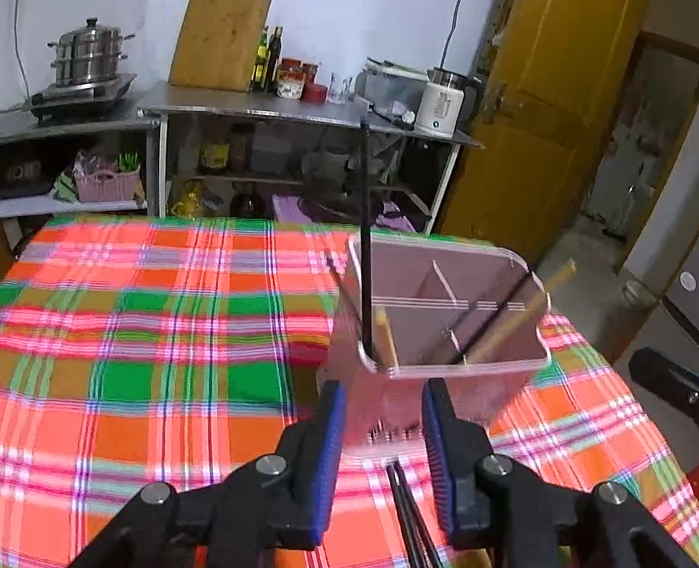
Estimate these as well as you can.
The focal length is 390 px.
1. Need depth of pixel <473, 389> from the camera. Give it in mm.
247 millimeters
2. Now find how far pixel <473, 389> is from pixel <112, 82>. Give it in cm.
128.4 centimeters
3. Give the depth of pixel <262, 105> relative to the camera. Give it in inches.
44.5 inches
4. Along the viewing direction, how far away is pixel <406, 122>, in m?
1.302 meters
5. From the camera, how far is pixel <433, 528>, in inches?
9.3 inches
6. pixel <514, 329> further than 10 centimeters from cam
yes
